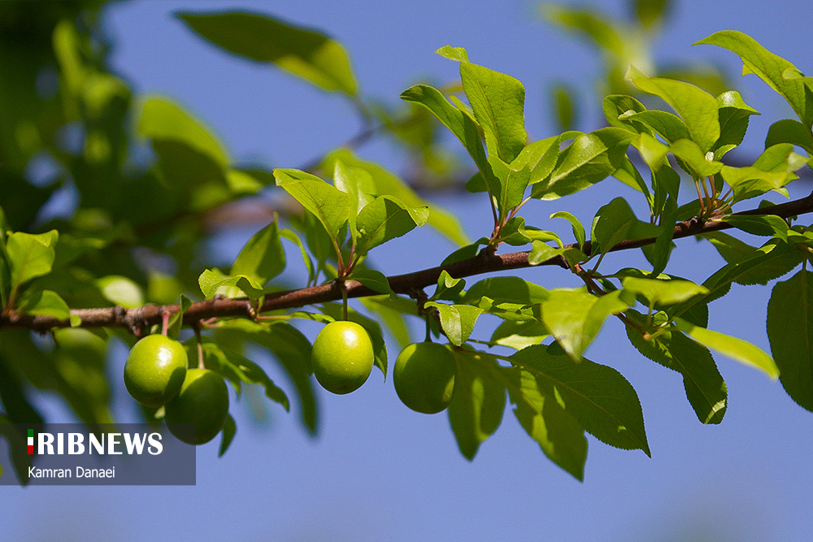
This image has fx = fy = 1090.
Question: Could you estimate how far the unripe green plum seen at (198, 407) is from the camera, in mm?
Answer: In camera coordinates, the unripe green plum seen at (198, 407) has a depth of 334 millimeters.

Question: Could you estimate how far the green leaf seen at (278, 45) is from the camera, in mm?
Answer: In camera coordinates, the green leaf seen at (278, 45) has a depth of 422 millimeters.

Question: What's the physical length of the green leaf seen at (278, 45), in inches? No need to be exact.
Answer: At full length, the green leaf seen at (278, 45) measures close to 3 inches.

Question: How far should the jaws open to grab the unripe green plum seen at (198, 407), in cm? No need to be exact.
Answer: The unripe green plum seen at (198, 407) has a width of 2 centimeters.

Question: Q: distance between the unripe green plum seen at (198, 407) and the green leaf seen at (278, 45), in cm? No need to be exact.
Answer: The distance separating the unripe green plum seen at (198, 407) and the green leaf seen at (278, 45) is roughly 16 centimeters.

